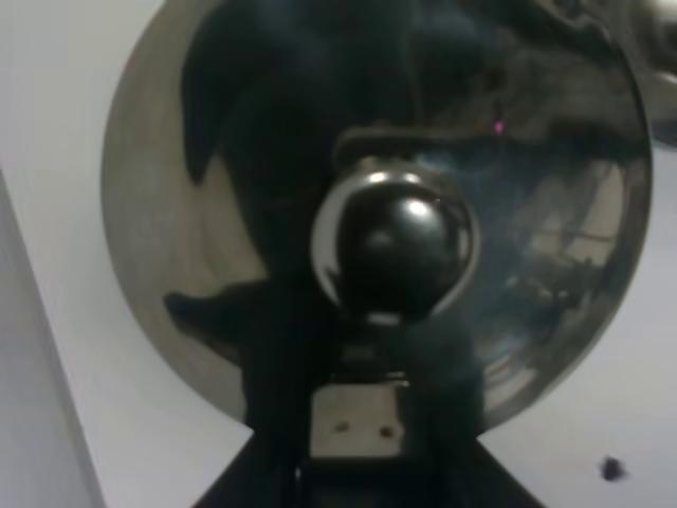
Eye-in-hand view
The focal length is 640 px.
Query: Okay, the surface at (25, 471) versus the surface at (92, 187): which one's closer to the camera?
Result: the surface at (92, 187)
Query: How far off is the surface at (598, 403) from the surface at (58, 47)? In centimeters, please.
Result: around 31.8 centimetres
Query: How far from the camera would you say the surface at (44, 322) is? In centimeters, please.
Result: around 40.2 centimetres
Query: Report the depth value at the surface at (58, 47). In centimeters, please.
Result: around 35.2 centimetres
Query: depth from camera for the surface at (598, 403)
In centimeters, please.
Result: around 23.6 centimetres
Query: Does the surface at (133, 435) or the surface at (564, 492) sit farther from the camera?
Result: the surface at (133, 435)
